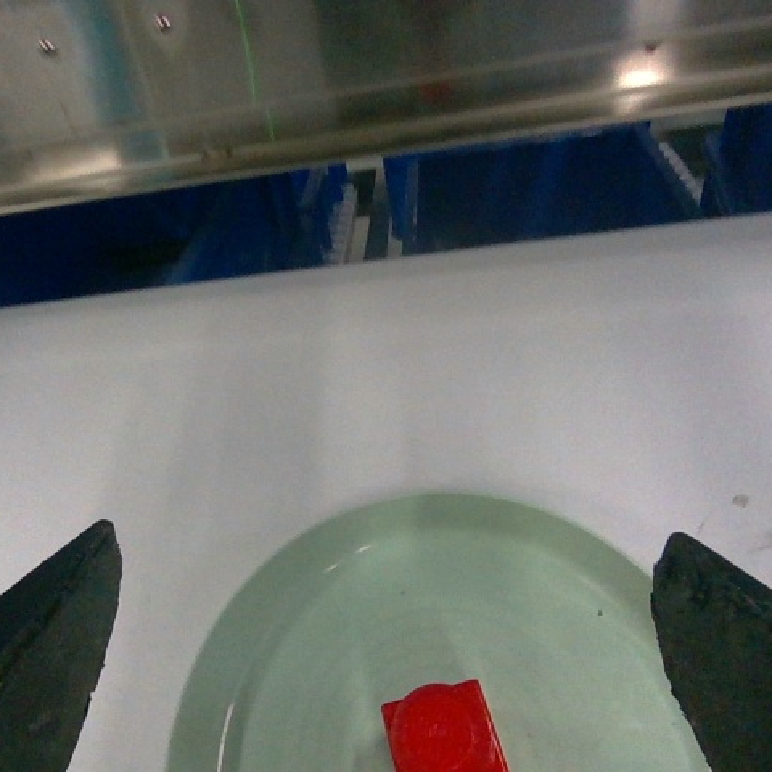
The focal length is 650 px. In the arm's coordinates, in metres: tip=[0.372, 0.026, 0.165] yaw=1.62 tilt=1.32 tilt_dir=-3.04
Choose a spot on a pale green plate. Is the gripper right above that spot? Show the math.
Pale green plate: pixel (317, 644)
Where the gripper would land: below the picture
Error right in the picture ≈ -0.044 m
Error up in the picture ≈ 0.055 m
Picture right, in the arm's axes = (cos(yaw), sin(yaw)) = (cos(1.62), sin(1.62)) = (-0.049, 0.999)
Picture up, in the arm's axes = (-sin(yaw), cos(yaw)) = (-0.999, -0.049)
Move = error right × picture right + error up × picture up = -0.044 × (-0.049, 0.999) + 0.055 × (-0.999, -0.049) = (-0.053, -0.047) m
New position = tip + move = (0.372, 0.026) + (-0.053, -0.047) = (0.319, -0.021) m
Length of the move = √((-0.053)² + (-0.047)²) = 0.071 m
Lined up (within 0.02 m)? 0.071 ≥ 0.02, so no
